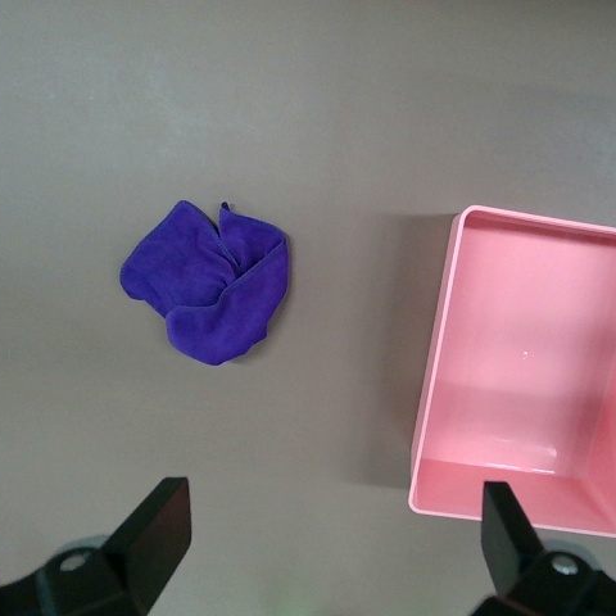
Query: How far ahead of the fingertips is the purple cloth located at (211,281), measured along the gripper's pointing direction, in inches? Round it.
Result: That'd be 15 in.
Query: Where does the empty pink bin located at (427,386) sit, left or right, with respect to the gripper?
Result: Hmm, right.
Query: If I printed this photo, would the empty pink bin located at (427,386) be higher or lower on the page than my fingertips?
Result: The empty pink bin located at (427,386) is higher in the photo.
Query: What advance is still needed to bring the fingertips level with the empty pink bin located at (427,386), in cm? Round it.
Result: That'd be 34 cm.
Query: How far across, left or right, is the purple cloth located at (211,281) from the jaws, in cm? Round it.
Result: Should be 16 cm to the left.
